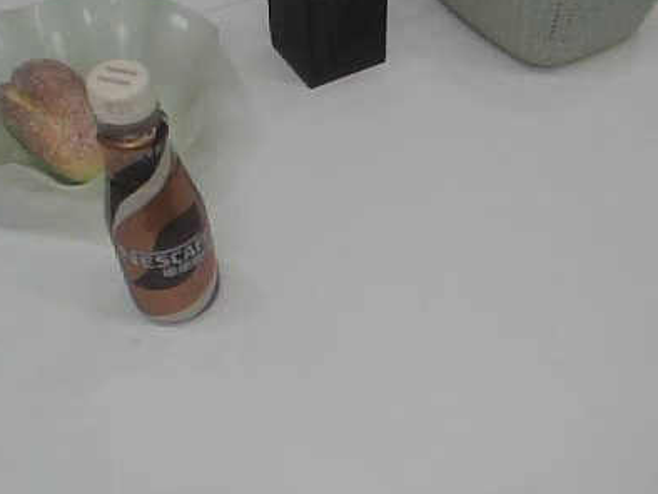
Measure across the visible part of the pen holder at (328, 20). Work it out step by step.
True size ≈ 9.2 cm
Opposite edges: (271, 32), (384, 32)
Apparent size = 384 − 271 = 113 px
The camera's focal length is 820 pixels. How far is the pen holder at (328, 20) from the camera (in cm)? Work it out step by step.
Distance = focal length × true size / apparent size = 820 × 9.2 / 113 = 66.8 cm
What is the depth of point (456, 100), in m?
0.644
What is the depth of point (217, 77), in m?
0.599
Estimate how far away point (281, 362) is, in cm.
49.8
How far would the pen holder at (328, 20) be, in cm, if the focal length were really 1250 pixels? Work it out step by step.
Distance = focal length × true size / apparent size = 1250 × 9.2 / 113 = 101.8 cm
